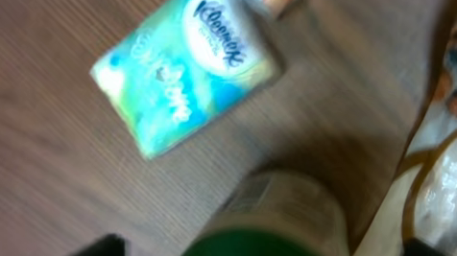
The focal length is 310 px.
how big is the teal packet lengthwise
[mm] Digits only.
=> 74
For a two-finger grasp, how wide is the teal packet? [mm] Digits only.
=> 51
What is the depth value of the teal packet? [mm] Digits only.
=> 129
